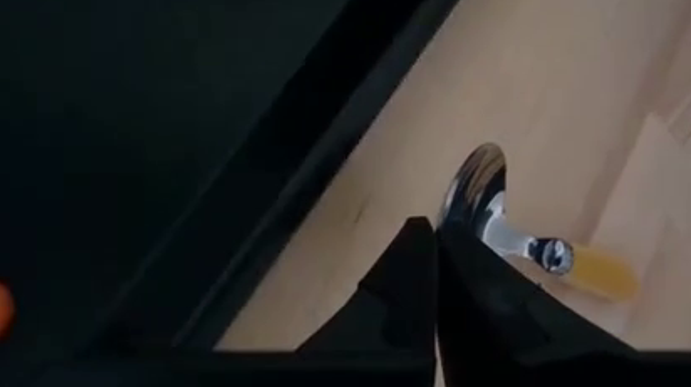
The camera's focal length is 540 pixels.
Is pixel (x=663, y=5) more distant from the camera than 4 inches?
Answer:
Yes.
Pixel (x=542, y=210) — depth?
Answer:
22 centimetres.
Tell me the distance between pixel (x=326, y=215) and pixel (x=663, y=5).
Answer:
20 centimetres.
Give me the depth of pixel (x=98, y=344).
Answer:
14 centimetres.
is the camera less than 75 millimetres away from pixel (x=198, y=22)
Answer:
No.
